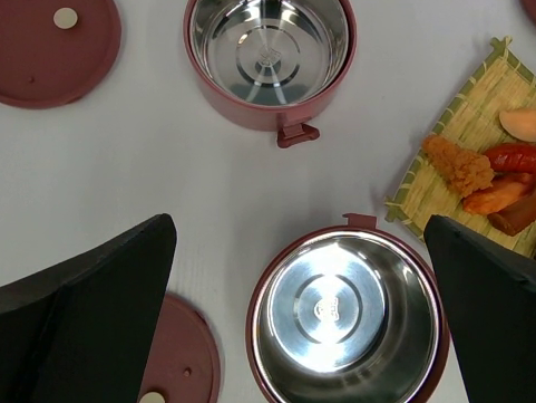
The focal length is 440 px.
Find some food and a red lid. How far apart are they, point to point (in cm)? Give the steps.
Food: pixel (467, 171), depth ≈ 38.6 cm
Red lid: pixel (36, 28), depth ≈ 39.8 cm
Gap in the image plane ≈ 41.5 cm
Depth gap = 39.8 − 38.6 = 1.2 cm
Total distance = √(gap in the image plane² + depth gap²) = √(41.5² + 1.2²) = 41.5 cm
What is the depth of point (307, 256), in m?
0.38
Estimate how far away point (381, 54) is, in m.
0.44
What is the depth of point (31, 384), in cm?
7.3
